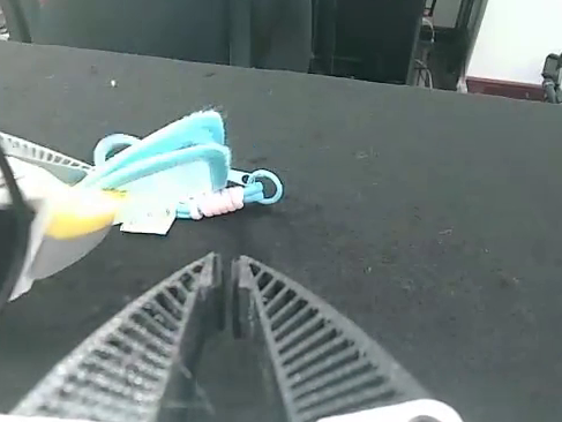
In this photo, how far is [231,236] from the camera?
0.985 feet

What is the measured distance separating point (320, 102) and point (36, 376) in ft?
0.826

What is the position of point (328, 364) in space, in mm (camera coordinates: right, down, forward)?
(8, 27, 94)

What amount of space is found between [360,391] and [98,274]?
225mm

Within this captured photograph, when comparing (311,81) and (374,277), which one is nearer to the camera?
(374,277)

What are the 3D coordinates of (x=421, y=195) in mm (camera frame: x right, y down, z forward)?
(85, -10, 319)

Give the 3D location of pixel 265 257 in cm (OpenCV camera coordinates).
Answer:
(-0.8, 2.6, 29.1)

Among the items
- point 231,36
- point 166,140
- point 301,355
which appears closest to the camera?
point 301,355

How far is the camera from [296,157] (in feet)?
1.125

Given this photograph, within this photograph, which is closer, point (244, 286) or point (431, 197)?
point (244, 286)

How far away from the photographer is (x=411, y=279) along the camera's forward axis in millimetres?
280

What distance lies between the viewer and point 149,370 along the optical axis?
9.1 centimetres

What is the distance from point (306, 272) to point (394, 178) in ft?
0.296

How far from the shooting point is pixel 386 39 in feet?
4.081

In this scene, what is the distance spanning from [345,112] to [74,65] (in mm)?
232

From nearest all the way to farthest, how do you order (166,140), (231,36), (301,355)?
1. (301,355)
2. (166,140)
3. (231,36)

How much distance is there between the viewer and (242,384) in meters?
0.244

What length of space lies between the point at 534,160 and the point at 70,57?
1.210 feet

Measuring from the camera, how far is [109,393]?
0.282 feet

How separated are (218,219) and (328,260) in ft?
0.227

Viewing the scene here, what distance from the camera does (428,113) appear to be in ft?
1.214

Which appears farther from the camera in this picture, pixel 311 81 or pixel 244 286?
pixel 311 81

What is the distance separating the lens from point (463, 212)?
30.9 centimetres
